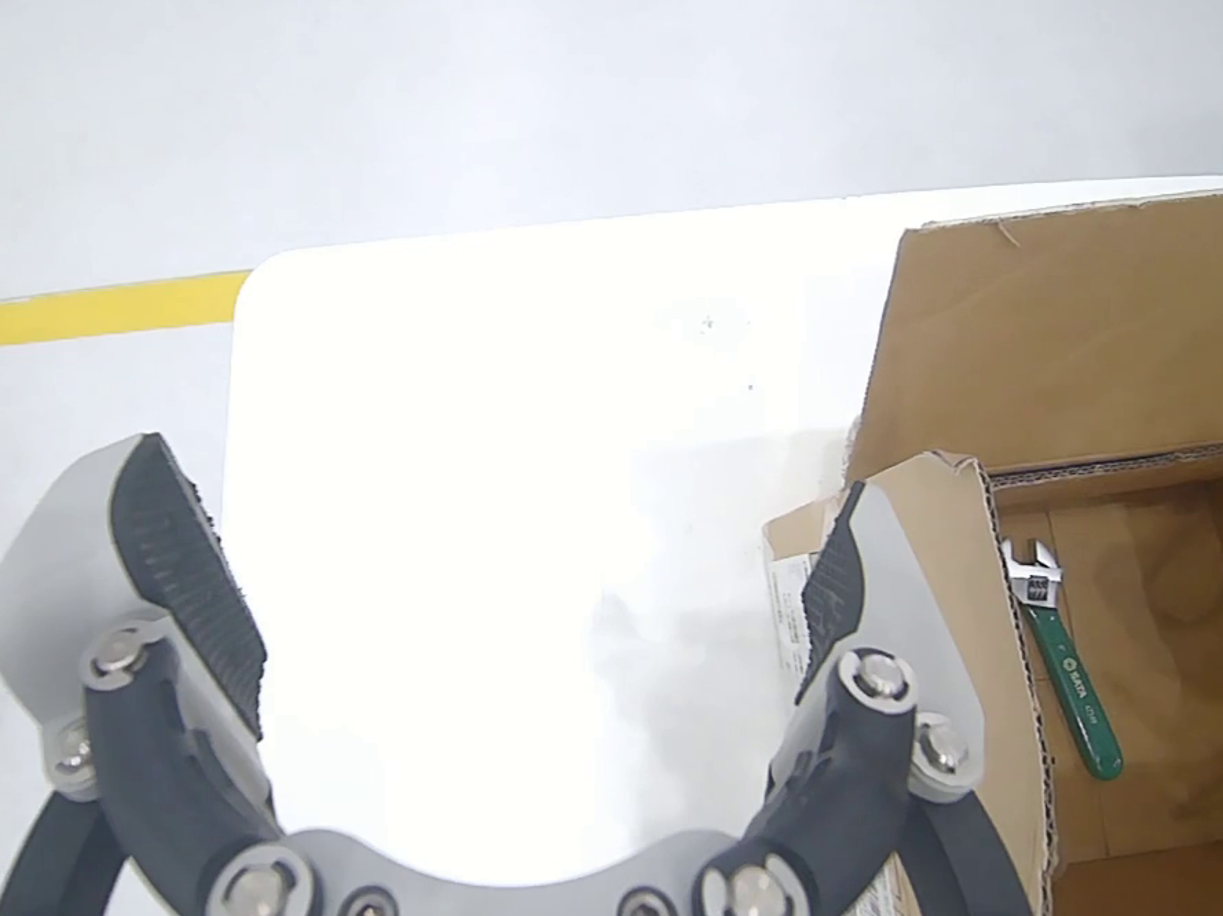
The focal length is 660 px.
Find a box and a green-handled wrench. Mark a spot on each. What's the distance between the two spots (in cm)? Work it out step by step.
Box: at (1160, 377), depth ≈ 24.4 cm
Green-handled wrench: at (1037, 579), depth ≈ 40.2 cm
Difference across the image ≈ 13.2 cm
Depth difference = 40.2 - 24.4 = 15.8 cm
Straight-line distance = sqrt(difference across the image^2 + depth difference^2) = sqrt(13.2^2 + 15.8^2) = 20.6 cm
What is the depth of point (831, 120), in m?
1.18
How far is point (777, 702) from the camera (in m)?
0.42
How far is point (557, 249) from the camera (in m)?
0.50
